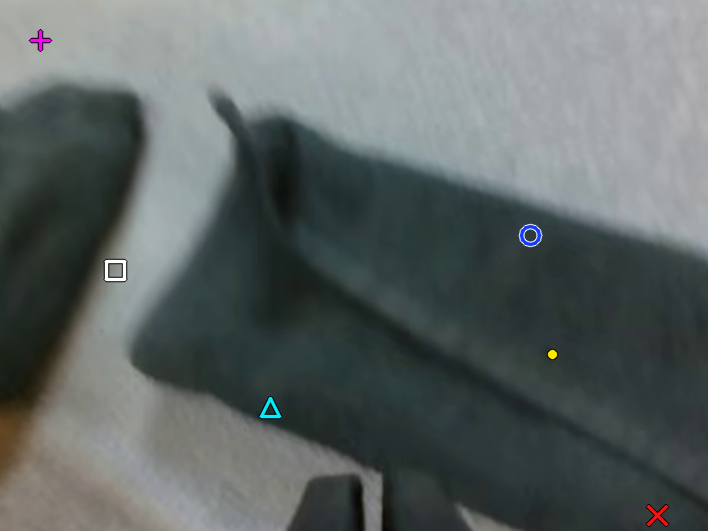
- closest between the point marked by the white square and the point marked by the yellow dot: the point marked by the yellow dot
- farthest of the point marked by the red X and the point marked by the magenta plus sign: the point marked by the magenta plus sign
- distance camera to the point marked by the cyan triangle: 14.7 inches
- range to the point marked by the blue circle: 13.8 inches
